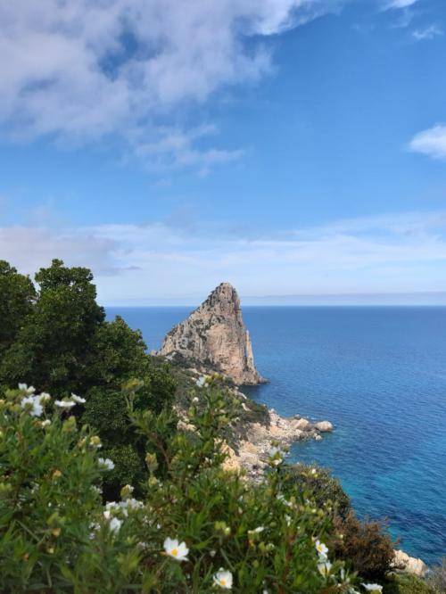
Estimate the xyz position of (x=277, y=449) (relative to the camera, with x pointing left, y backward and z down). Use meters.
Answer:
(-0.58, -4.08, 1.62)

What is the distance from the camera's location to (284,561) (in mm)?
3016

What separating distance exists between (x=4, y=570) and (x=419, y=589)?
17.4m

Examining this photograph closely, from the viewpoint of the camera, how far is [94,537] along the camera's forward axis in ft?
10.5

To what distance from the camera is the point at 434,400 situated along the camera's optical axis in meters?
70.4

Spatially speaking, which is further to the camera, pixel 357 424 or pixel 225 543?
pixel 357 424

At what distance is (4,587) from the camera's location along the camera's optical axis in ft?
8.93

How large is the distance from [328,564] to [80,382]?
54.3 feet

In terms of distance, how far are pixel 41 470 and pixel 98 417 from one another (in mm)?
13192

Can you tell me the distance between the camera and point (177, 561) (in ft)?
8.92

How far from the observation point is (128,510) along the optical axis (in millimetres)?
3135

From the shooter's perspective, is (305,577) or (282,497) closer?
(305,577)

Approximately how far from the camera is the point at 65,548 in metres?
2.99

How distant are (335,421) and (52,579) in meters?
61.3

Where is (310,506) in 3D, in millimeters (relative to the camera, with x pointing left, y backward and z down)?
(-796, -3494, 1894)

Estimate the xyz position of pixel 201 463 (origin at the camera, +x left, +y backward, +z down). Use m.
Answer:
(0.22, -3.82, 1.65)

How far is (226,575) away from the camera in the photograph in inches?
108

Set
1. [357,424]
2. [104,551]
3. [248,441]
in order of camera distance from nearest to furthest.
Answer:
[104,551], [248,441], [357,424]

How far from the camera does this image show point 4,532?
320cm

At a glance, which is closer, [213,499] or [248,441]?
[213,499]

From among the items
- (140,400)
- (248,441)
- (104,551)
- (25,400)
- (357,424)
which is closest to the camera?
(104,551)

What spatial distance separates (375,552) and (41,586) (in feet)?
47.4

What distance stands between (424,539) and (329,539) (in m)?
34.2
